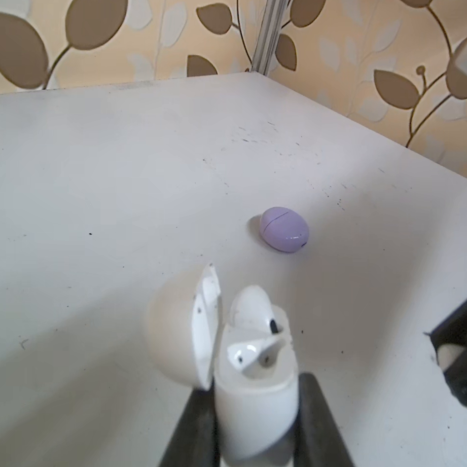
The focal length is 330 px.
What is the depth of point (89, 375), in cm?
18.7
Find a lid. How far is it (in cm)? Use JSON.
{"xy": [181, 324], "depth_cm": 8.7}
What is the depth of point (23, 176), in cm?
29.8
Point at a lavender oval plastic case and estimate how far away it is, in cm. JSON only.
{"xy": [282, 228], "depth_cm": 30.9}
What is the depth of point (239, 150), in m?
0.452
